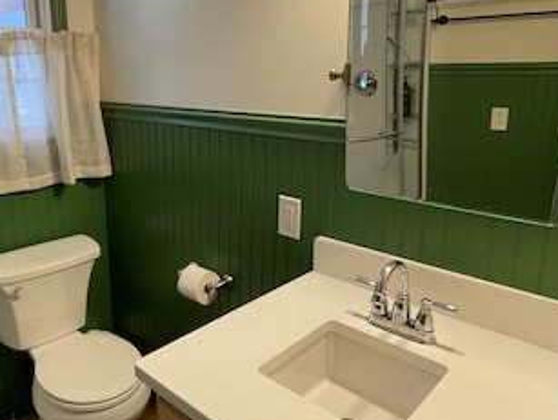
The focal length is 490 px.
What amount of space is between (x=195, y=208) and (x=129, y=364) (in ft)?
1.95

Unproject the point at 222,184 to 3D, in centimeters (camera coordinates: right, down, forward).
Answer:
(-20, -9, 165)

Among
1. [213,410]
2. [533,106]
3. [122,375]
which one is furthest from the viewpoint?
[122,375]

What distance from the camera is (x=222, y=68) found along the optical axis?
156cm

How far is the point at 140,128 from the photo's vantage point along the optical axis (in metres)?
1.90

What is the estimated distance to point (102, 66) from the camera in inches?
78.0

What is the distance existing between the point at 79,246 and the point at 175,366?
1113 mm

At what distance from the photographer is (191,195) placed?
177 centimetres

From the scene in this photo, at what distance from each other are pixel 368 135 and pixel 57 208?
53.8 inches

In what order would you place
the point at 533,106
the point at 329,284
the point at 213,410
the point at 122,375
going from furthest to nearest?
the point at 122,375 > the point at 329,284 > the point at 533,106 > the point at 213,410

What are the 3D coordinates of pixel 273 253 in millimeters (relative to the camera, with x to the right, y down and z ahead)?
(-28, 134, 1568)

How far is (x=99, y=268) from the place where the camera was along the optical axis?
219 centimetres

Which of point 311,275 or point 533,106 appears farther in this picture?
point 311,275

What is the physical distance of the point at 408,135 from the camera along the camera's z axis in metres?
1.21

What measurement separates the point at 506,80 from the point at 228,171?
869mm

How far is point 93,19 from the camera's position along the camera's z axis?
6.40 feet

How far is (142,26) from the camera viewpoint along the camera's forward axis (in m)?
1.78

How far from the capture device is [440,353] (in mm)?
1101

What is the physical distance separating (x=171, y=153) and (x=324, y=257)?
0.74m

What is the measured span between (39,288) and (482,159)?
1.52 meters

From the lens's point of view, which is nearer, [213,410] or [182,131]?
[213,410]

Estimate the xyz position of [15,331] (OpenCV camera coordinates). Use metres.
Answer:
(-0.97, 0.44, 1.71)

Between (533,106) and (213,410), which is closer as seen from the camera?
(213,410)
